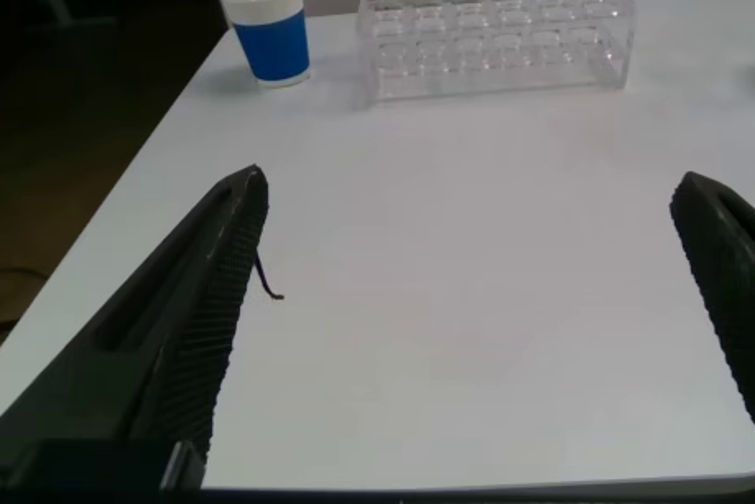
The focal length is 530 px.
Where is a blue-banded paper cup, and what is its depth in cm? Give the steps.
Position in the image: (267, 18)
Edge pixels: (237, 34), (304, 28)
Size in the image = sqrt((304 - 237)^2 + (34 - 28)^2) = 67 px
Real size: about 6.3 cm
Depth = focal length * real size / size in the image = 530 * 6.3 / 67 = 49.8 cm
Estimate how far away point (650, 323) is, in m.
0.290
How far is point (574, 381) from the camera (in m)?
0.269
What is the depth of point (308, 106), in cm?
50.7
